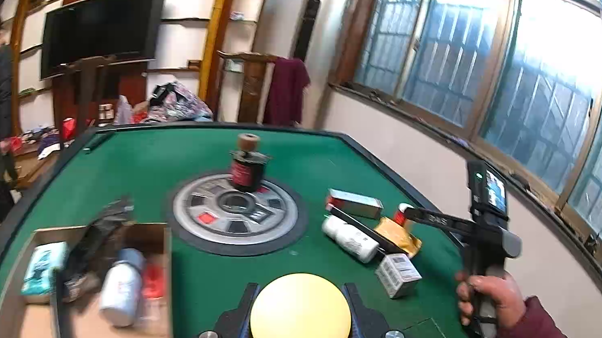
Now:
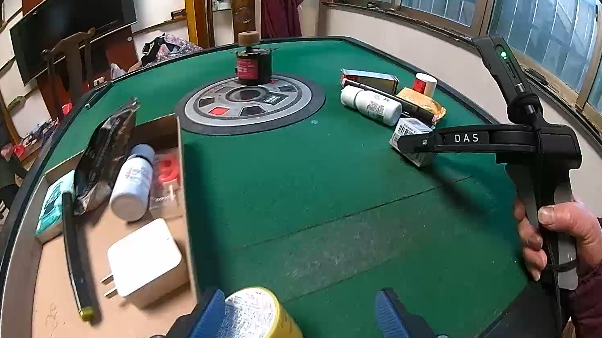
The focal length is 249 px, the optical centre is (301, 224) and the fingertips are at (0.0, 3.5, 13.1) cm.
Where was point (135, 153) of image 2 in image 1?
[125, 258]
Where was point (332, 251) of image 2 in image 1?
out of view
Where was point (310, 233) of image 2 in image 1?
out of view
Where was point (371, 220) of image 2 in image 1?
out of view
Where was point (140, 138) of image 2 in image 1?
[131, 238]
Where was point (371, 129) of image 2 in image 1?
[345, 266]
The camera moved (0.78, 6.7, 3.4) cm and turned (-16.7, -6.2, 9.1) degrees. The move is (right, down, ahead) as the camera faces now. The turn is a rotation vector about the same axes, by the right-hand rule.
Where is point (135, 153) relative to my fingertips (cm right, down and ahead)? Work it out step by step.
In image 1: (125, 258)
Lens distortion: too large to triangulate
Depth by eye ≈ 19.3 cm
Right of the camera ≈ -16.0 cm
Down from the camera ≈ -6.9 cm
Offset = (right, down, depth) − fingertips = (-16.0, -6.9, 19.3) − (0.0, 3.5, 13.1) = (-16.0, -10.4, 6.2) cm
Is that point where the fingertips would close? no
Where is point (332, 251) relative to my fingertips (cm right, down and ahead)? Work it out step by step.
In image 1: out of view, so can't triangulate
Depth by eye ≈ 17.8 cm
Right of the camera = (x − centre x) × depth / focal length = (332 − 301) × 17.8 / 249 = 2.2 cm
Down from the camera = (y − centre y) × depth / focal length = (251 − 224) × 17.8 / 249 = 1.9 cm
Offset = (right, down, depth) − fingertips = (2.2, 1.9, 17.8) − (0.0, 3.5, 13.1) = (2.2, -1.6, 4.7) cm
Is that point where the fingertips would close? no
